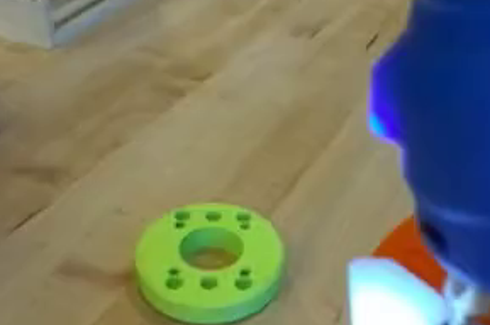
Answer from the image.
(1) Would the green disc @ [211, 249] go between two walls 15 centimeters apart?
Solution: Yes.
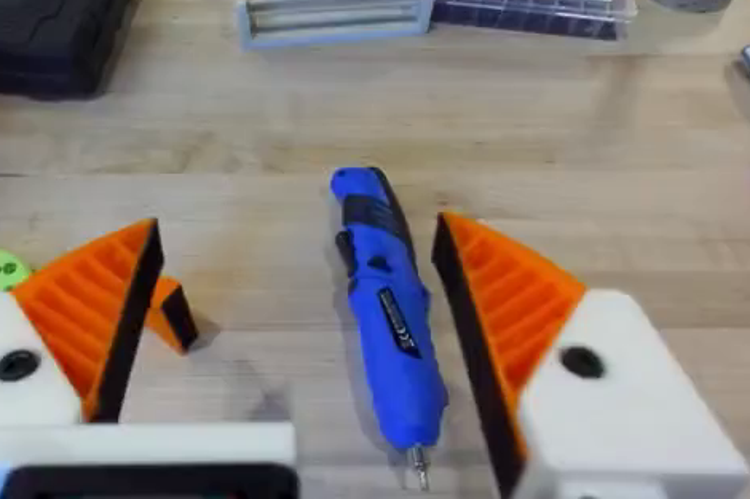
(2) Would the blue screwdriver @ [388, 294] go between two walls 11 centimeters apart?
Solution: Yes.
